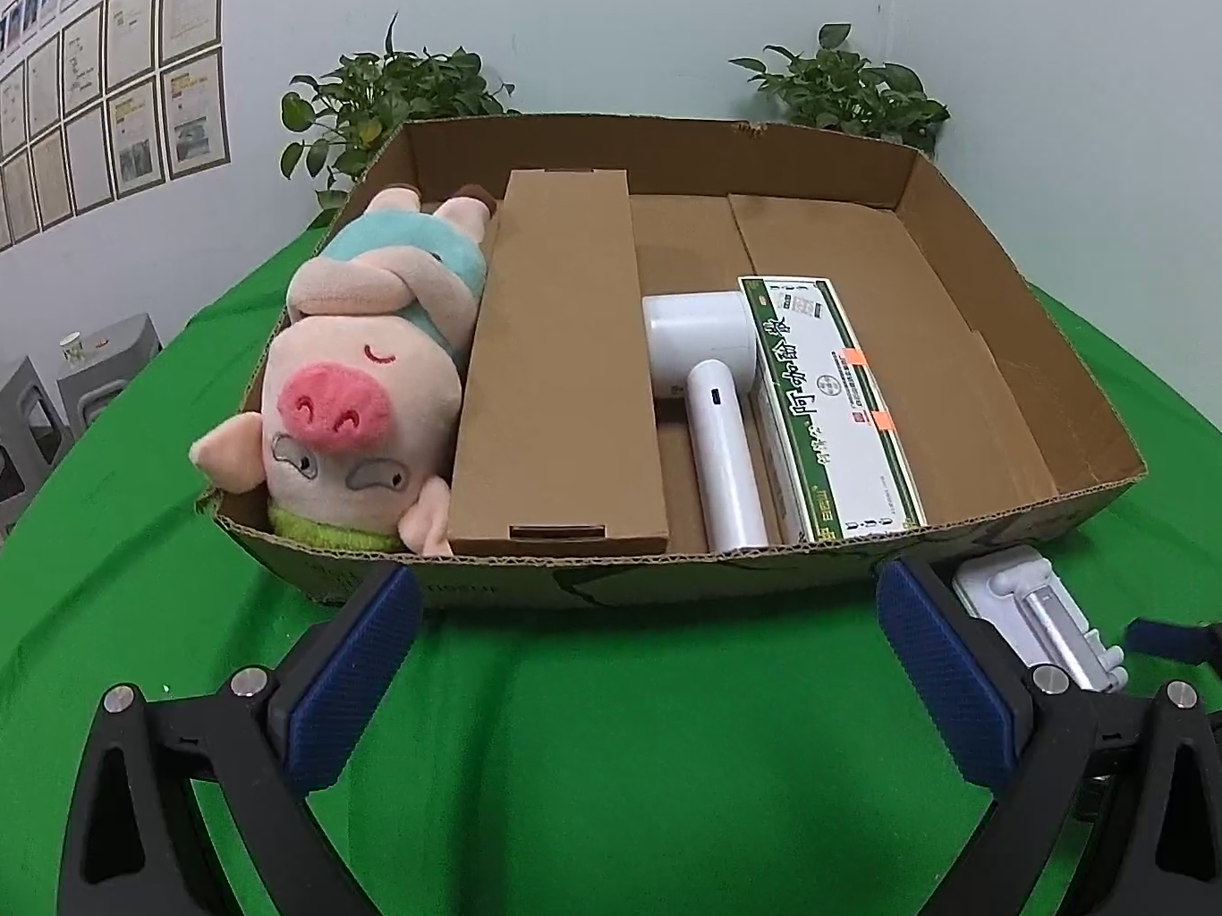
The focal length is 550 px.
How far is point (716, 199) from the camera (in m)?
0.500
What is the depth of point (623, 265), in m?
0.302
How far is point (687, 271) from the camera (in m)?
0.430
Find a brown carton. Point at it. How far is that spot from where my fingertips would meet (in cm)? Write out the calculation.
Where the fingertips would meet: pixel (646, 533), depth ≈ 13.1 cm
Brown carton: pixel (558, 361), depth ≈ 25.6 cm
Forward = object depth - fingertip depth = 25.6 - 13.1 = 12.5 cm
Right of the fingertips ≈ -4.1 cm
Down from the fingertips ≈ -4.8 cm
Total distance = √(forward² + right² + down²) = √(12.5² + (-4.1)² + (-4.8)²) = 14.0 cm
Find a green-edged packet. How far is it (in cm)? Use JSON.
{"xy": [826, 406], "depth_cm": 29.4}
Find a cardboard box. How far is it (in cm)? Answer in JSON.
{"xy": [1049, 406], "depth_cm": 32.0}
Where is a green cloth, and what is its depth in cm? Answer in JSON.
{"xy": [647, 720], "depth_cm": 20.8}
